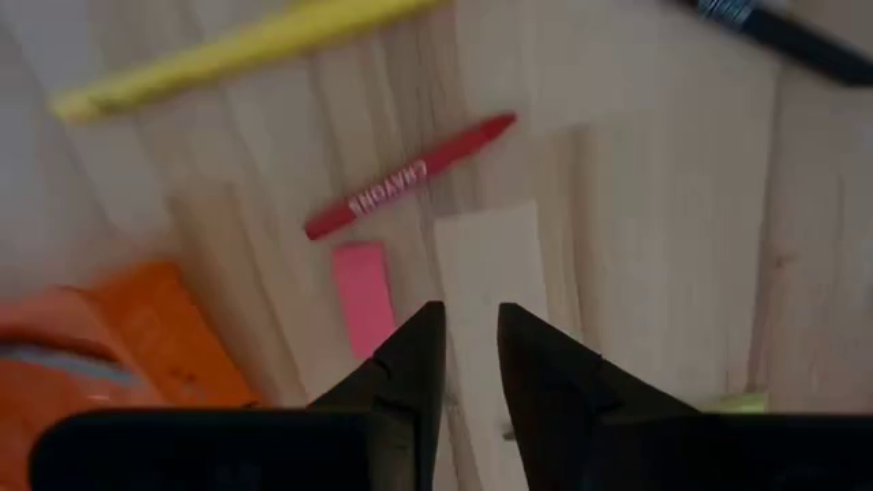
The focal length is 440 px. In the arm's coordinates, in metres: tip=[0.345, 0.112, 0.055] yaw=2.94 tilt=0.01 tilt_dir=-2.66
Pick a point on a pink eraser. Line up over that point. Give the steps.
Pink eraser: pixel (363, 296)
Where the gripper would land: (463, 238)
Error right in the picture ≈ -0.041 m
Error up in the picture ≈ -0.024 m
Picture right, in the arm's axes = (cos(yaw), sin(yaw)) = (cos(2.94), sin(2.94)) = (-0.980, 0.200)
Picture up, in the arm's axes = (-sin(yaw), cos(yaw)) = (-0.200, -0.980)
Move = error right · picture right + error up · picture up = -0.041 · (-0.980, 0.200) + (-0.024) · (-0.200, -0.980) = (0.045, 0.015) m
Target = tip + move = (0.345, 0.112) + (0.045, 0.015) = (0.390, 0.127) m
Distance to move = √(0.045² + 0.015²) = 0.047 m
Already lined up (within 0.02 m)? 0.047 ≥ 0.02, so no
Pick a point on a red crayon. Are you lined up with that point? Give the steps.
Red crayon: pixel (408, 177)
Where the gripper would land: (463, 238)
Error right in the picture ≈ -0.021 m
Error up in the picture ≈ 0.025 m
Picture right, in the arm's axes = (cos(yaw), sin(yaw)) = (cos(2.94), sin(2.94)) = (-0.980, 0.200)
Picture up, in the arm's axes = (-sin(yaw), cos(yaw)) = (-0.200, -0.980)
Move = error right · picture right + error up · picture up = -0.021 · (-0.980, 0.200) + 0.025 · (-0.200, -0.980) = (0.016, -0.029) m
Target = tip + move = (0.345, 0.112) + (0.016, -0.029) = (0.361, 0.083) m
Distance to move = √(0.016² + (-0.029)²) = 0.033 m
Lined up (within 0.02 m)? 0.033 ≥ 0.02, so no
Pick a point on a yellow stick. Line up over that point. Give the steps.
Yellow stick: pixel (233, 51)
Where the gripper would land: (463, 238)
Error right in the picture ≈ -0.075 m
Error up in the picture ≈ 0.067 m
Picture right, in the arm's axes = (cos(yaw), sin(yaw)) = (cos(2.94), sin(2.94)) = (-0.980, 0.200)
Picture up, in the arm's axes = (-sin(yaw), cos(yaw)) = (-0.200, -0.980)
Move = error right · picture right + error up · picture up = -0.075 · (-0.980, 0.200) + 0.067 · (-0.200, -0.980) = (0.060, -0.081) m
Target = tip + move = (0.345, 0.112) + (0.060, -0.081) = (0.405, 0.031) m
Distance to move = √(0.060² + (-0.081)²) = 0.101 m
Already lined up (within 0.02 m)? 0.101 ≥ 0.02, so no
